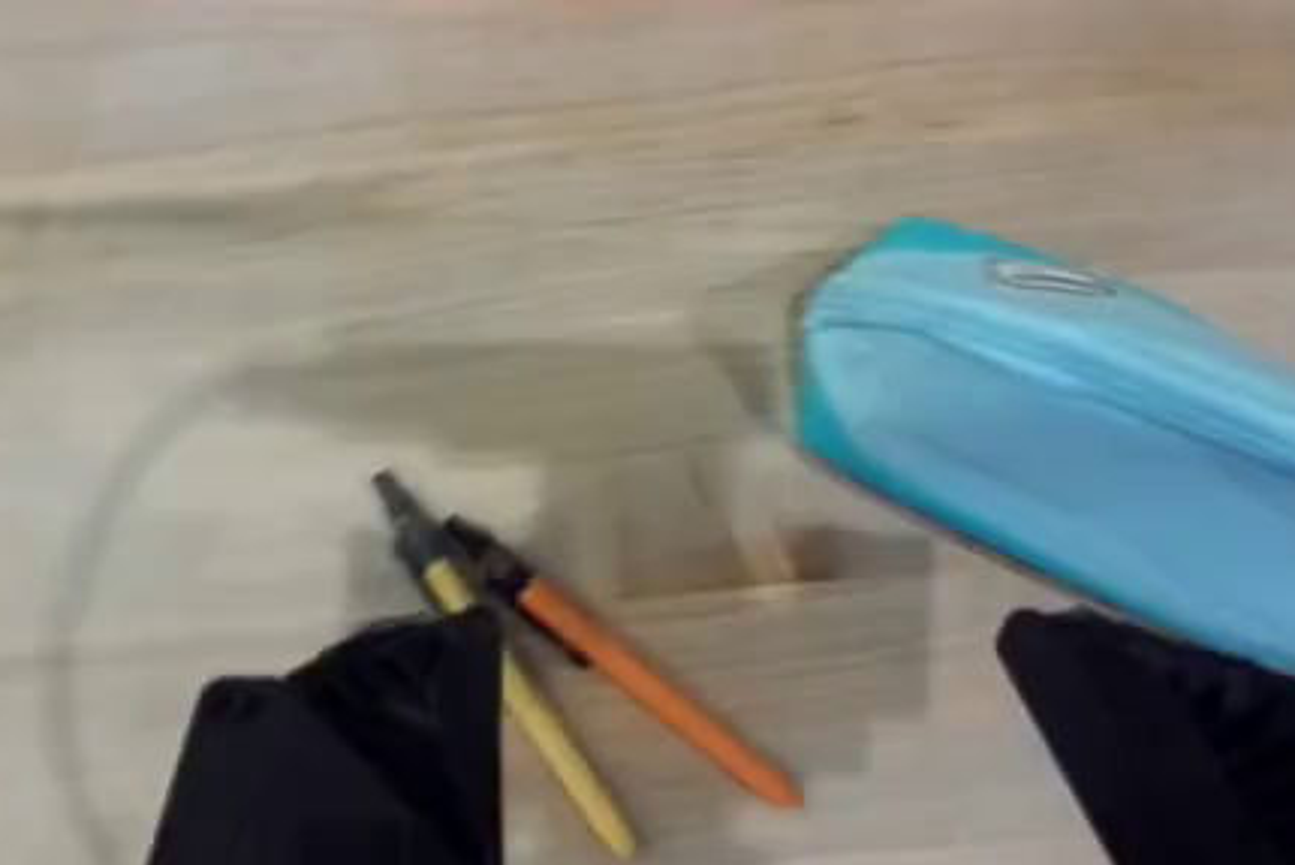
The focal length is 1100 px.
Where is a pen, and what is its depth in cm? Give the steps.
Pixel: (519, 586)
Opposite edges: (447, 529), (800, 801)
Apparent size = √((800 - 447)² + (801 - 529)²) = 446 px
Physical size ≈ 14.3 cm
Depth = focal length · physical size / apparent size = 1100 · 14.3 / 446 = 35.3 cm
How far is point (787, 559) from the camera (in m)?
0.355
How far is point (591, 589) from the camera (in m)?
0.353
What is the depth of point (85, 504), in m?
0.347
